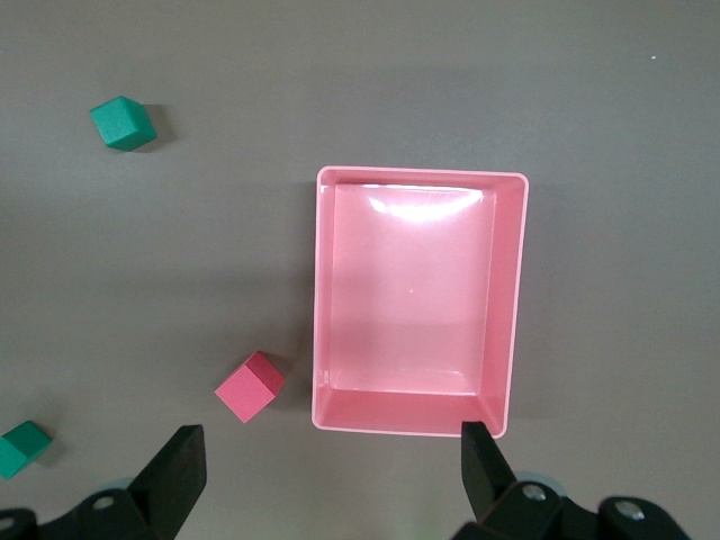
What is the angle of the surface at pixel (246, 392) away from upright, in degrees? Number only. 90
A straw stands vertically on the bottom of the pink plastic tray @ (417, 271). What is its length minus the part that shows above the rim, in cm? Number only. 9
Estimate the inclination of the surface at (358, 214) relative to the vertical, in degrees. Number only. 89
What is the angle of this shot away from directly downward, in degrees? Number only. 9
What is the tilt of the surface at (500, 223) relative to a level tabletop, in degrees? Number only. 83
